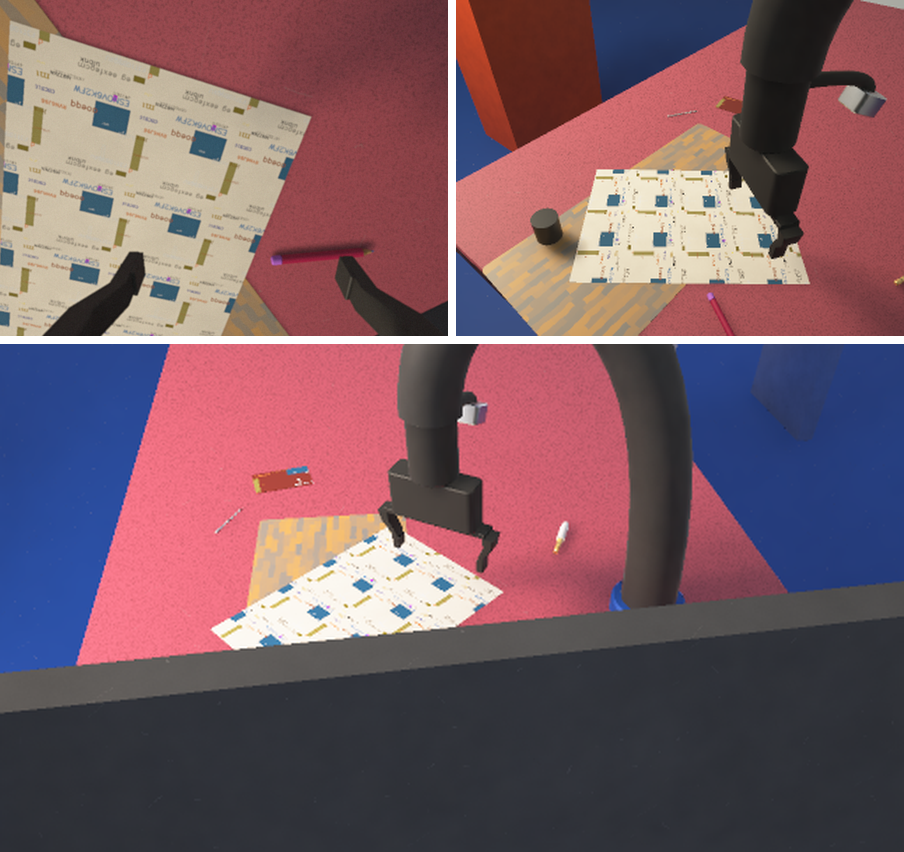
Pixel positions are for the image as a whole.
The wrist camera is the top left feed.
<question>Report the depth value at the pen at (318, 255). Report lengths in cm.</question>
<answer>23.9</answer>
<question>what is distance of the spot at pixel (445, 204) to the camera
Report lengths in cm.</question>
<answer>23.3</answer>
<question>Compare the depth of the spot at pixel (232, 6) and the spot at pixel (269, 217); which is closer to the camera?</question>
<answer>spot at pixel (232, 6)</answer>
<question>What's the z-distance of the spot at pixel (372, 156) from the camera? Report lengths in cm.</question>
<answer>21.6</answer>
